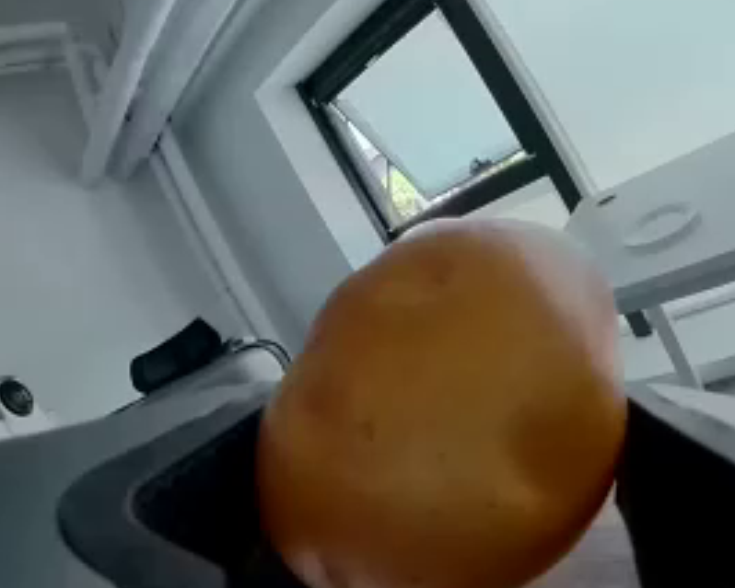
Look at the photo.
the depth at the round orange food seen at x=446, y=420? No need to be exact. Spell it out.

eighty-one millimetres

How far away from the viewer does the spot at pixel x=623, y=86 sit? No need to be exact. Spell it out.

one thousand one hundred two millimetres

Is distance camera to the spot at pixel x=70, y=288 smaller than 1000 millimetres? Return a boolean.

false

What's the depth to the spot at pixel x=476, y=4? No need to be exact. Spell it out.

one thousand one hundred ninety-five millimetres

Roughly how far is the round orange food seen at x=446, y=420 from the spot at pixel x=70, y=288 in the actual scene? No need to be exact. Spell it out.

two thousand four hundred eighty-two millimetres

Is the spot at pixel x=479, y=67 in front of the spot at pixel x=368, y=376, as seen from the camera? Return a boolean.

false

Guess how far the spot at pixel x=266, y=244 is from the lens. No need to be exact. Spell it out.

two thousand one hundred eighty-nine millimetres

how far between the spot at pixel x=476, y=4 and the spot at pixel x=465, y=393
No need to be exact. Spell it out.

one thousand five hundred sixty millimetres

